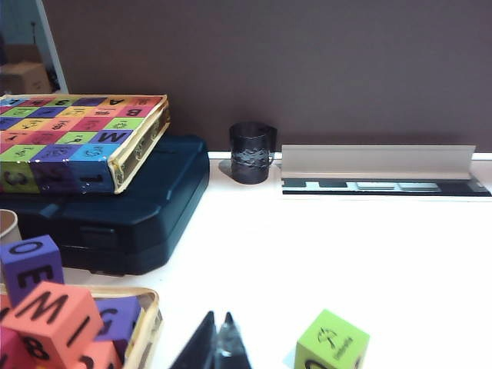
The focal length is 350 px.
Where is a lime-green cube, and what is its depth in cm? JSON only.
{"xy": [330, 341], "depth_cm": 32.9}
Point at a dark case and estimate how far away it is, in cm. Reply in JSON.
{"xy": [123, 208], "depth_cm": 45.4}
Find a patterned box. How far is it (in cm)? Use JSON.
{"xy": [85, 139], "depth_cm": 50.8}
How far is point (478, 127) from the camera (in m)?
0.683
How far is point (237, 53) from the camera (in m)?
0.624
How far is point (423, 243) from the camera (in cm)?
51.8
